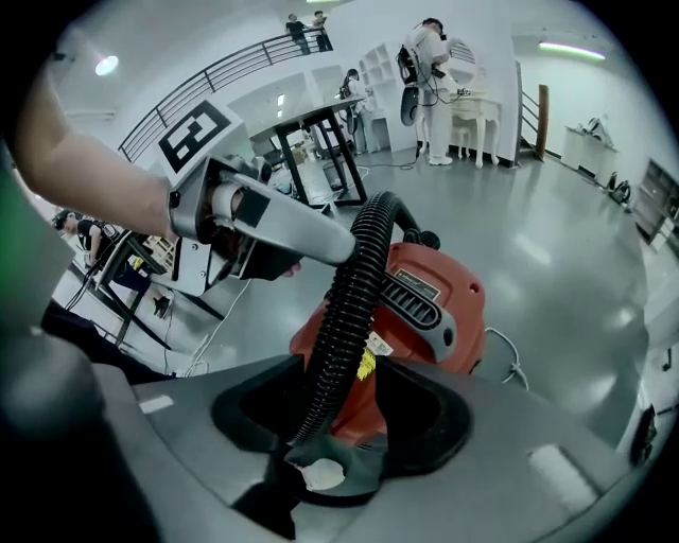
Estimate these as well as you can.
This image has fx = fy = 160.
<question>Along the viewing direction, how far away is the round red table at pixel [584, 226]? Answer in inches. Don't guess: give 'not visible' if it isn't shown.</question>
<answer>not visible</answer>
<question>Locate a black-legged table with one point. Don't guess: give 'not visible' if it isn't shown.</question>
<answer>[338, 140]</answer>
